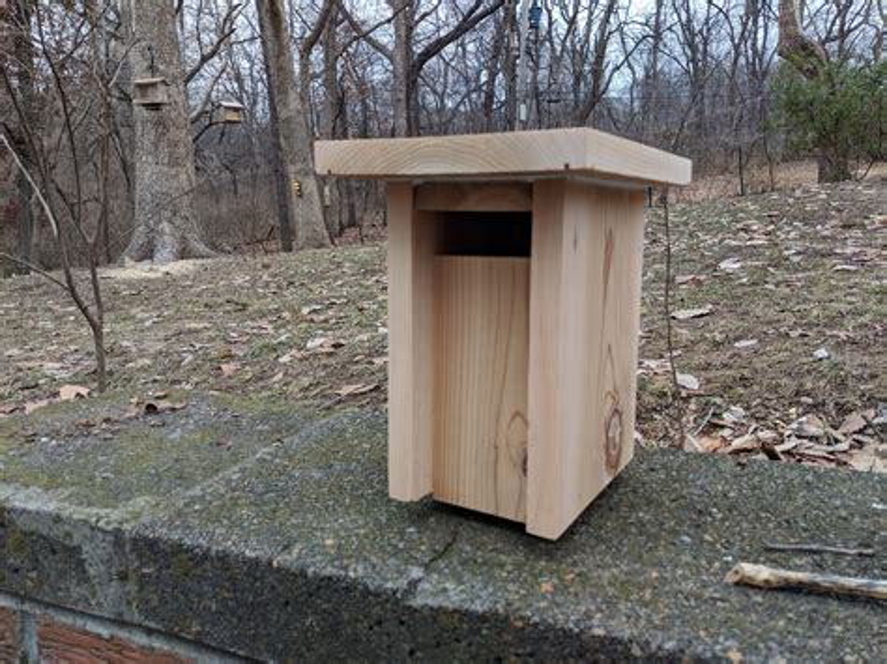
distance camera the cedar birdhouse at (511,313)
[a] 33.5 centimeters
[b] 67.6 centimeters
[b] 67.6 centimeters
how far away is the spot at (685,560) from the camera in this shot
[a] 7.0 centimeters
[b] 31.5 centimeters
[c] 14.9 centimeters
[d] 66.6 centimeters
[d] 66.6 centimeters
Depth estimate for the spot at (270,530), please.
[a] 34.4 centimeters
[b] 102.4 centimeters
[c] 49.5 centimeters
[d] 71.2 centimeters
[d] 71.2 centimeters
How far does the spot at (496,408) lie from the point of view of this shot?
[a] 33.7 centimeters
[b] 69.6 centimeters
[b] 69.6 centimeters
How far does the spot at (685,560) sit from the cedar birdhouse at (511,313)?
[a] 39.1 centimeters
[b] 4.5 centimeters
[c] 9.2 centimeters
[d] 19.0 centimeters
[d] 19.0 centimeters
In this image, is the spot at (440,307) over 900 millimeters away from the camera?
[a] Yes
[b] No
[b] No
